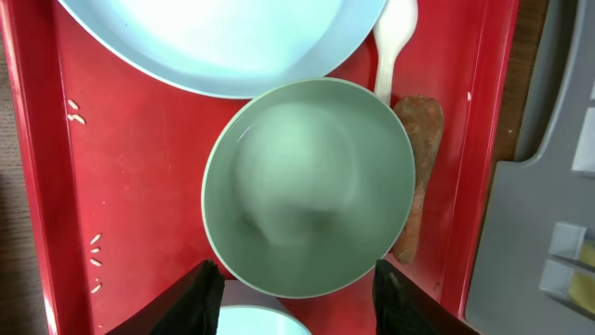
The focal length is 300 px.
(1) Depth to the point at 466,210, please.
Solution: It's about 0.251 meters away.
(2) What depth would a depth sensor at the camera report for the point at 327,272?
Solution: About 0.179 meters.
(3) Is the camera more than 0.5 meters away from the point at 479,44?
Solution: Nope.
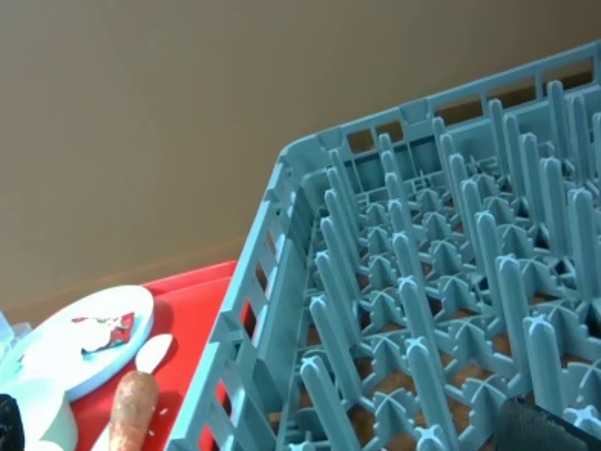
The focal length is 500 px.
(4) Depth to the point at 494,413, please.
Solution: It's about 0.281 meters away.
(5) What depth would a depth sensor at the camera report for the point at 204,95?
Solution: About 0.576 meters.
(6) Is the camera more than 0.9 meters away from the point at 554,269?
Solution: Nope.
